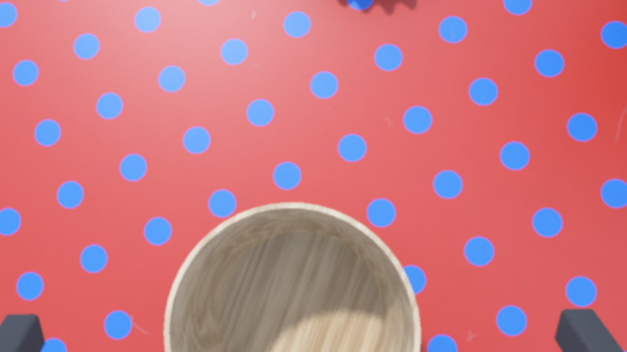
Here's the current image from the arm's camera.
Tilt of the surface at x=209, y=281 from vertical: 6 deg
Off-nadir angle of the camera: 8 deg
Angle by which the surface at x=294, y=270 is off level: 0 deg
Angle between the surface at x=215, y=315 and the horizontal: 81 deg
